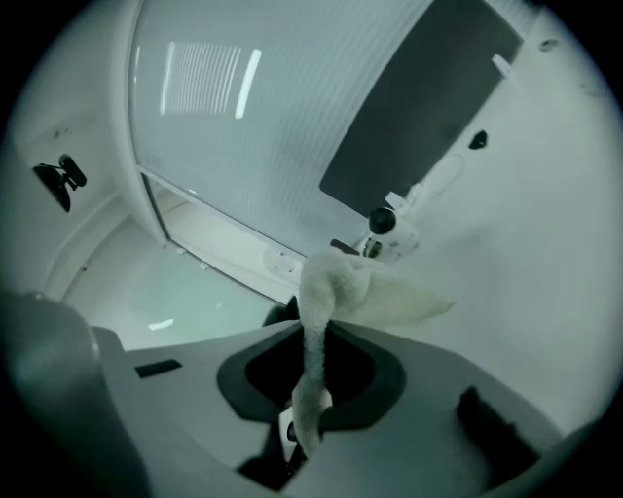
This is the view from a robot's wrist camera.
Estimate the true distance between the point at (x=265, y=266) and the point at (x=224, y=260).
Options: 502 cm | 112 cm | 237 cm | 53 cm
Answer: 53 cm
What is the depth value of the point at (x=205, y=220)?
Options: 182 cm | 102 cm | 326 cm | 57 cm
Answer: 182 cm
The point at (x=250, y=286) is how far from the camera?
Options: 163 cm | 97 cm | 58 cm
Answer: 163 cm
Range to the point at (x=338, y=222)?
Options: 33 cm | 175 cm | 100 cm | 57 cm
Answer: 57 cm
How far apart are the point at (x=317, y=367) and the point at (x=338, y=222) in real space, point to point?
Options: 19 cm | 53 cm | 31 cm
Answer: 53 cm
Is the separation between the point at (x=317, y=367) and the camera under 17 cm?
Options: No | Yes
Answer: Yes
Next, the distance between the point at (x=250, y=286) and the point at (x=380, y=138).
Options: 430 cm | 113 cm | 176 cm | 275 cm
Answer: 176 cm
